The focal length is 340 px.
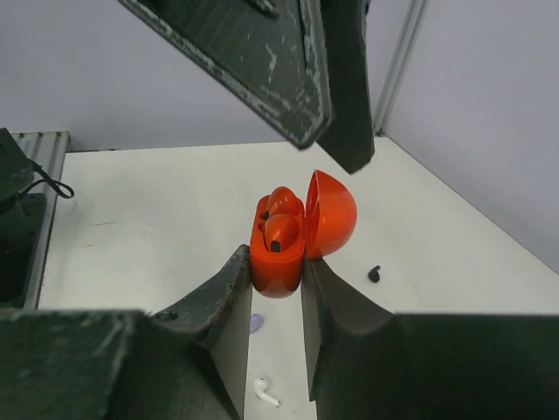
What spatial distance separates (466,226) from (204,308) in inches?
24.17

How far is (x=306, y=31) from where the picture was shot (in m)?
0.089

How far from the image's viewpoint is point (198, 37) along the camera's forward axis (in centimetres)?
9.7

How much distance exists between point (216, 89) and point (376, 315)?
0.712 m

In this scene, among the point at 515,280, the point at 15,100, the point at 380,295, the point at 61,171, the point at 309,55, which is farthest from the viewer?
the point at 15,100

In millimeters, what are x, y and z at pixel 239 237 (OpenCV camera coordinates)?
(-59, 36, 489)

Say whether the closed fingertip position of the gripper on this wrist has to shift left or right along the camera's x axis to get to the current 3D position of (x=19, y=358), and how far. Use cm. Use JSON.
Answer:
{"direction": "left", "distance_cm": 2.3}

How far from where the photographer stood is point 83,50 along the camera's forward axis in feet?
1.920

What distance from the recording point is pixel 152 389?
0.128 feet

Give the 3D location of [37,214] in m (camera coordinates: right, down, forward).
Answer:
(-0.331, 0.003, 0.458)

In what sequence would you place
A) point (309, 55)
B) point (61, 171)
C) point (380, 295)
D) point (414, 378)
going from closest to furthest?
point (414, 378)
point (309, 55)
point (380, 295)
point (61, 171)

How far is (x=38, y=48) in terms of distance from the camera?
1.842 feet

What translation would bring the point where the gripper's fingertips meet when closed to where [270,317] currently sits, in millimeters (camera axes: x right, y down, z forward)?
(-11, 103, 242)

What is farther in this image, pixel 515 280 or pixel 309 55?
pixel 515 280

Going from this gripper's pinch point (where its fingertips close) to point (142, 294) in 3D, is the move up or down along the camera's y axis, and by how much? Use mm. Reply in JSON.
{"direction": "down", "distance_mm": 77}

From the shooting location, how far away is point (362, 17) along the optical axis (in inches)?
6.18

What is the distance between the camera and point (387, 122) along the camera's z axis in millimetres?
883

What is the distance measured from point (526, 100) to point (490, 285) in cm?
31.9

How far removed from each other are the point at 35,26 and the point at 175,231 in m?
0.413

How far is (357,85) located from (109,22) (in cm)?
59.3

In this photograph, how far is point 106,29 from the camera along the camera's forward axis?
57.8 cm

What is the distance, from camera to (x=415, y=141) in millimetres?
798

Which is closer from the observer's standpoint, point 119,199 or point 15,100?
point 119,199

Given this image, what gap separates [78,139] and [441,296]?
2.325ft

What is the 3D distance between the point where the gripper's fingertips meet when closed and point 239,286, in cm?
5.1

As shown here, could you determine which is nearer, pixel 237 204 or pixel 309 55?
pixel 309 55

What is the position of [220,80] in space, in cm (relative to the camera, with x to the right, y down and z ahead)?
(-1.7, -3.8, 9.7)
